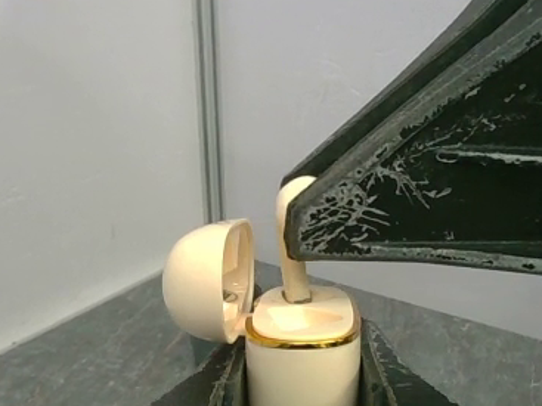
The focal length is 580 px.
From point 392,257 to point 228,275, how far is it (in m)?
0.04

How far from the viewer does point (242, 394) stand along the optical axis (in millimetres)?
107

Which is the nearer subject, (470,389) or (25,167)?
(470,389)

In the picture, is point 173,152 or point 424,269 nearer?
point 424,269

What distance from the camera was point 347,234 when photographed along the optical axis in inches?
4.92

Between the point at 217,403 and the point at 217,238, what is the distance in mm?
32

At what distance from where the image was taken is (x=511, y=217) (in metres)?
0.12

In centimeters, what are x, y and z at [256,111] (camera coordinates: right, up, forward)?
(-2.2, 14.6, 96.0)

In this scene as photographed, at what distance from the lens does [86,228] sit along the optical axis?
0.85 m

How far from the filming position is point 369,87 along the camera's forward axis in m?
0.83

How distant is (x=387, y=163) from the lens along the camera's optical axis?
0.12 metres

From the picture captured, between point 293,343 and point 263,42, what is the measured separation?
2.830 ft

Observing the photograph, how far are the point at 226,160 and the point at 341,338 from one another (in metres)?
0.93

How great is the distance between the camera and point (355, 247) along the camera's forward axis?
0.13 metres

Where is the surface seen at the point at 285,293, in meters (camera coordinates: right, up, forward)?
(0.003, -0.019, 0.123)

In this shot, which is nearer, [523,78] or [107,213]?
[523,78]

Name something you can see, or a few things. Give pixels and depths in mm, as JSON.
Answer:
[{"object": "charging case", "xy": [303, 394], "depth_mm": 100}]

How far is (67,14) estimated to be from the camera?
2.540 ft
